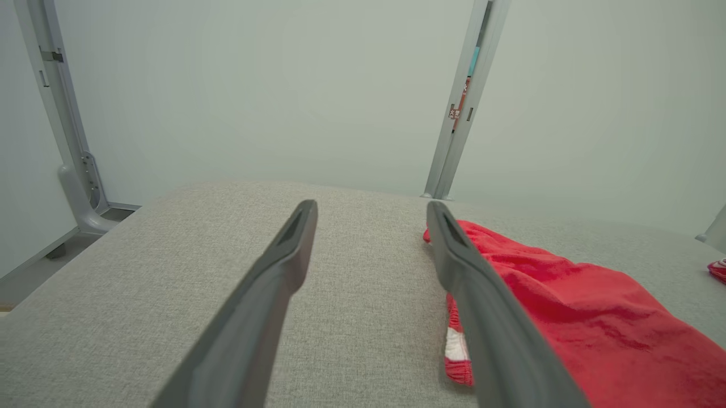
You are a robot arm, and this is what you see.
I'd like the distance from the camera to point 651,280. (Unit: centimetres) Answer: It's about 35.9 cm away.
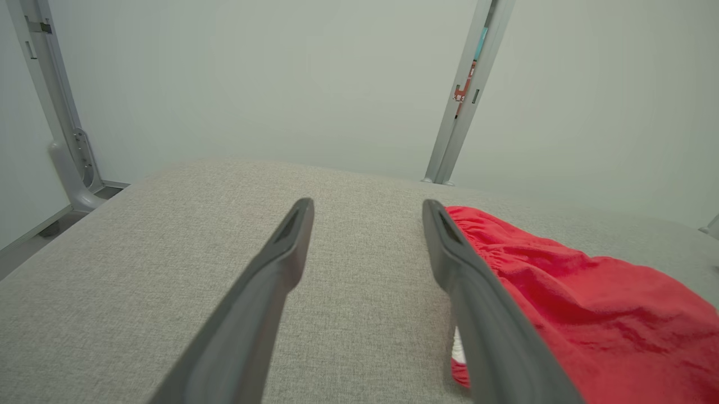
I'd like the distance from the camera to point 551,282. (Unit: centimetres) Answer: It's about 20.2 cm away.
